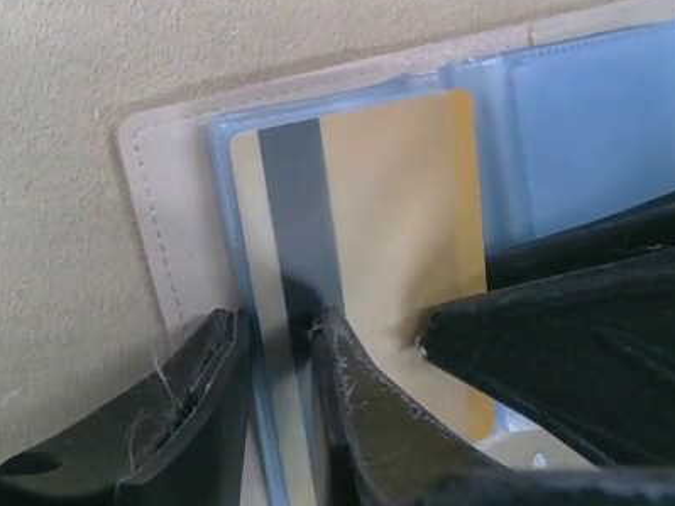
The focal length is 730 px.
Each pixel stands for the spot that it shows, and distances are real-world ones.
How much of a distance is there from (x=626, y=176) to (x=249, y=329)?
4.24 inches

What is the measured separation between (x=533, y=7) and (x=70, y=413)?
5.57 inches

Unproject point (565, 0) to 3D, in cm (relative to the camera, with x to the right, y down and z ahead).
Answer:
(5.8, -6.4, 18.3)

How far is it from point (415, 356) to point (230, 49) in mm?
79

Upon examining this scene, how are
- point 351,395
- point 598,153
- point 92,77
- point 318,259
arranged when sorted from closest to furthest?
1. point 351,395
2. point 92,77
3. point 318,259
4. point 598,153

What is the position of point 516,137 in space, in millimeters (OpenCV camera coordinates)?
(43, -28, 174)

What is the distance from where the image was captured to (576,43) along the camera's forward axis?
18.3cm

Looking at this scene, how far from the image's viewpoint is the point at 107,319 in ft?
0.469

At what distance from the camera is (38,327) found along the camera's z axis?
13.7 cm

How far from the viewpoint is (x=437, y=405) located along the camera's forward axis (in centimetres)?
17.3

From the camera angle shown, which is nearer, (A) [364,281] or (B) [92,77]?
(B) [92,77]

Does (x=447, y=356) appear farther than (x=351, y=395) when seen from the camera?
Yes

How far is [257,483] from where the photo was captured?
0.165m

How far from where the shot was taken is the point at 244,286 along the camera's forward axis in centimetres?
15.3

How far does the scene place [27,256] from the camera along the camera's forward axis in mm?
134

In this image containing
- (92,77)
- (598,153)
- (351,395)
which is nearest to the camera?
(351,395)

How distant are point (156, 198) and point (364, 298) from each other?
49 mm

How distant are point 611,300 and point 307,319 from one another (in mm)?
61

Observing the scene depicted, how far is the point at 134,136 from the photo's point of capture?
5.46 inches

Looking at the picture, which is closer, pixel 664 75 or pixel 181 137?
pixel 181 137

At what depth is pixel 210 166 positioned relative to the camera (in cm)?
14.7

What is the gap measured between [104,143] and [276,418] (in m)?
0.070

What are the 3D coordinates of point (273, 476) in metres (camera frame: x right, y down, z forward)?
(-0.014, 0.049, 0.165)
